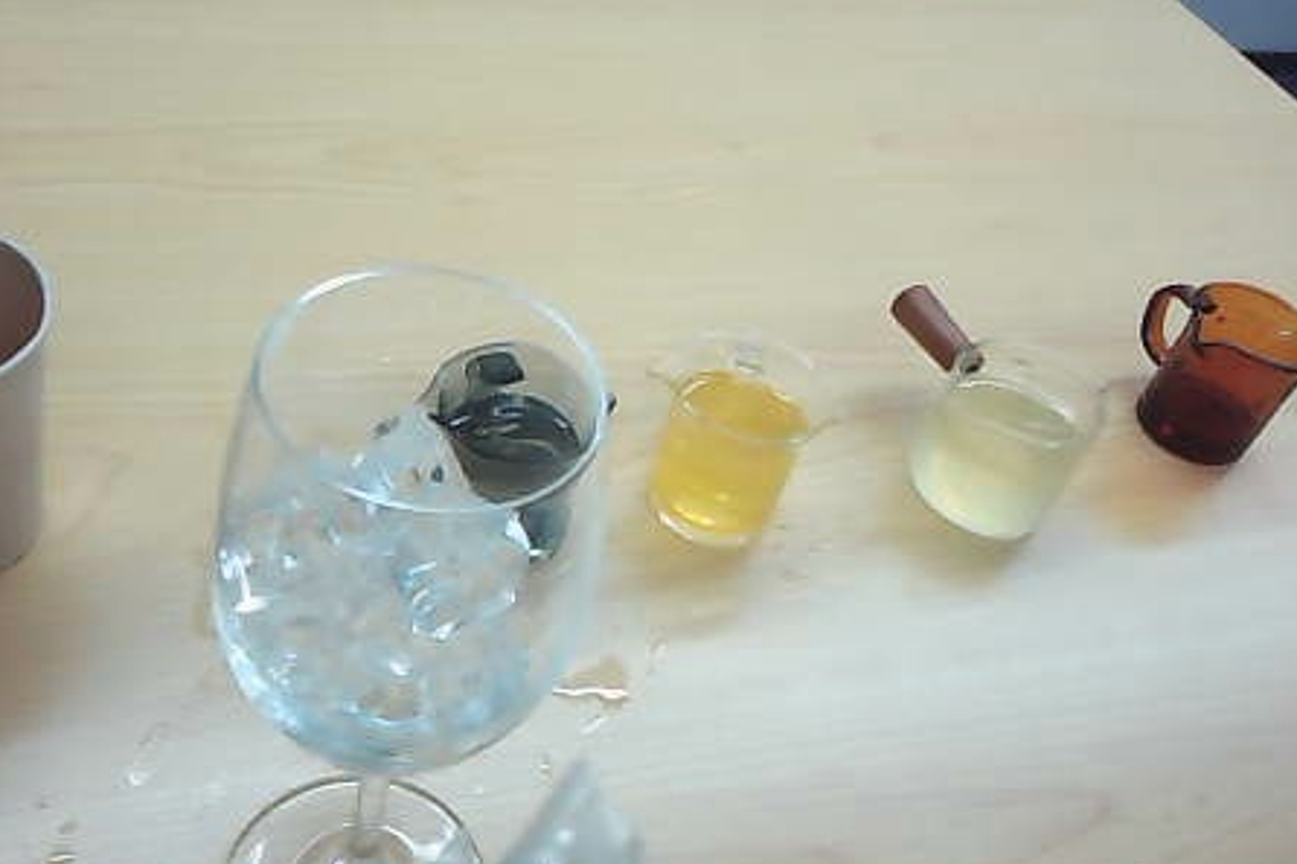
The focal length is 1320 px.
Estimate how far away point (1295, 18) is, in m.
2.771
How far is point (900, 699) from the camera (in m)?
0.459
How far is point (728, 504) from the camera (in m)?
0.482
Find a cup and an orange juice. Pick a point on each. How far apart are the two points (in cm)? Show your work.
Cup: pixel (1246, 347), depth ≈ 57.4 cm
Orange juice: pixel (734, 429), depth ≈ 47.7 cm
Gap in the image plane ≈ 23.3 cm
Depth gap = 57.4 - 47.7 = 9.7 cm
Distance = sqrt(gap in the image plane^2 + depth gap^2) = sqrt(23.3^2 + 9.7^2) = 25.2 cm
